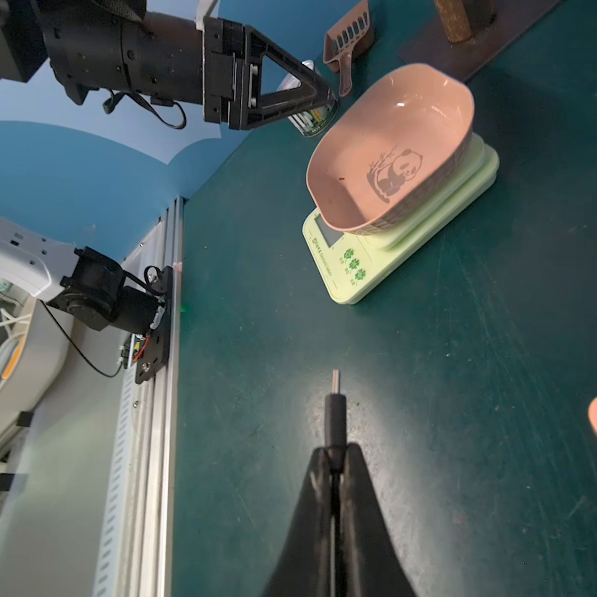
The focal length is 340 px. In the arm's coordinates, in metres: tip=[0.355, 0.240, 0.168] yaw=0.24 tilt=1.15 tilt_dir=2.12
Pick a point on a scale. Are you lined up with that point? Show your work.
Scale: pixel (357, 259)
Going straight down, the gripper lands at: (477, 502)
Error right in the image ≈ -0.064 m
Error up in the image ≈ 0.188 m
Image right, in the arm's axes = (cos(yaw), sin(yaw)) = (cos(0.24), sin(0.24)) = (0.971, 0.238)
Image up, in the arm's axes = (-sin(yaw), cos(yaw)) = (-0.238, 0.971)
Move = error right · image right + error up · image up = -0.064 · (0.971, 0.238) + 0.188 · (-0.238, 0.971) = (-0.107, 0.167) m
Target = tip + move = (0.355, 0.240) + (-0.107, 0.167) = (0.248, 0.407) m
Length of the move = √((-0.107)² + 0.167²) = 0.198 m
Lined up (within 0.02 m)? 0.198 ≥ 0.02, so no
